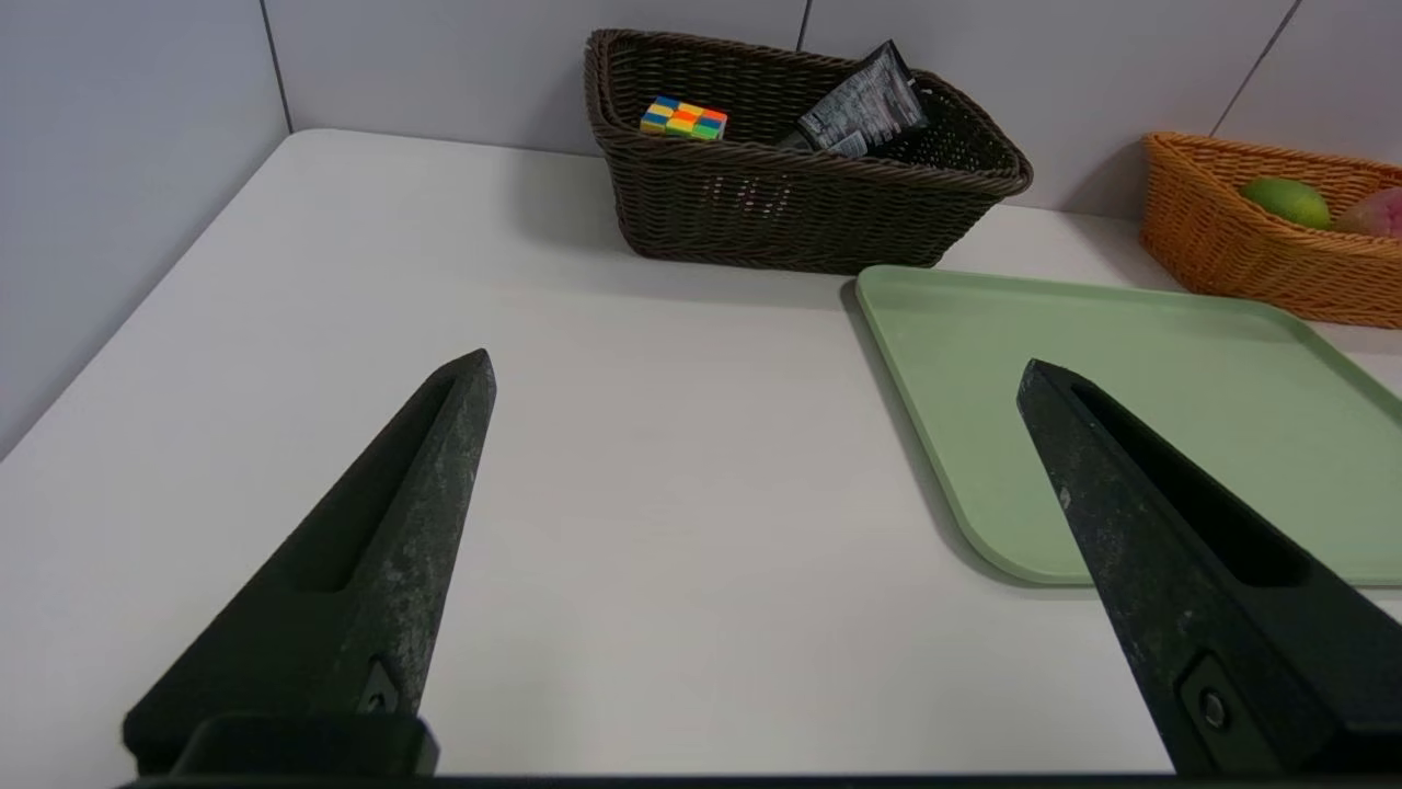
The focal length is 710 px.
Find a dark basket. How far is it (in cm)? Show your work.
Position in the image: (732, 201)
Edge pixels: (595, 138), (1030, 182)
Size in the image = sqrt((1030 - 595)^2 + (182 - 138)^2) = 437 px
Actual size: about 27.6 cm
Distance from the camera = focal length * actual size / size in the image = 710 * 27.6 / 437 = 44.8 cm
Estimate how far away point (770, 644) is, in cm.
28.5
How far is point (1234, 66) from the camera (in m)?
0.600
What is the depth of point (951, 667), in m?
0.290
